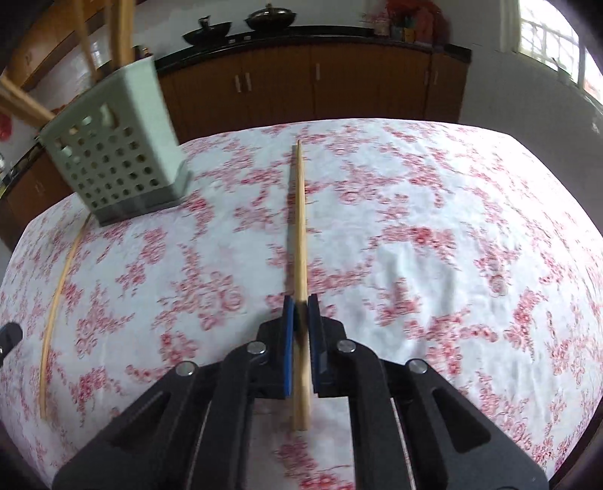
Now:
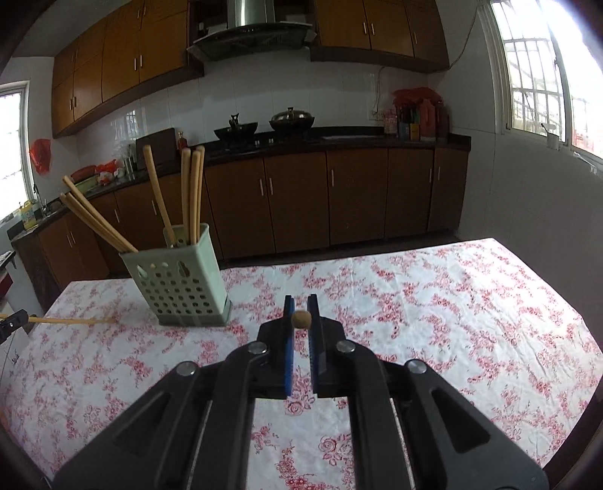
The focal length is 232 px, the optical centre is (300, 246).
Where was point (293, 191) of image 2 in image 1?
[273, 85]
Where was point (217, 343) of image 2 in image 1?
[166, 229]
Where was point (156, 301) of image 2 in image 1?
[87, 190]
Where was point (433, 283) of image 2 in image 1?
[464, 154]
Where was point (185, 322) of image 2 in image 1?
[126, 211]
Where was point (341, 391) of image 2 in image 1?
on the gripper
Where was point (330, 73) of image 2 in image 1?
out of view
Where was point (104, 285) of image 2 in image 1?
[55, 207]
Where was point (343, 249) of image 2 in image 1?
hidden
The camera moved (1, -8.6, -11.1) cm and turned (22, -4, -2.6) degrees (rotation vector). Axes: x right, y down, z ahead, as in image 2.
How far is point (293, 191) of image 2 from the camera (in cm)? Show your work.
Match in image 1: (273, 85)
Lens distortion: too large to triangulate
Depth by eye ≈ 142.3 cm
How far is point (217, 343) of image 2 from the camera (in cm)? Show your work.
Match in image 1: (166, 229)
Lens distortion: too large to triangulate
Depth by eye ≈ 29.3 cm
